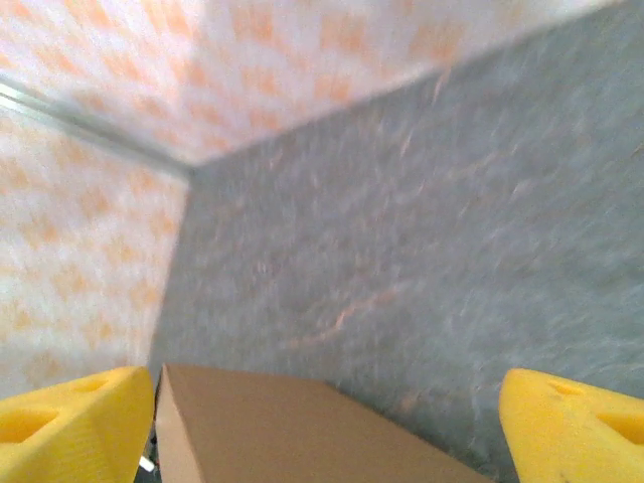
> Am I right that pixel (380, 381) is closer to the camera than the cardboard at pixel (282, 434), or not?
No
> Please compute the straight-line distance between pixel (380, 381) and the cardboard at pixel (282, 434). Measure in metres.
Roughly 0.168 m
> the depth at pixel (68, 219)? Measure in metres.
Roughly 0.665 m
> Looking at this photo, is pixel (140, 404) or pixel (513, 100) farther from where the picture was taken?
Pixel (513, 100)
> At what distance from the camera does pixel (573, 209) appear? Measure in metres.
Roughly 0.295 m
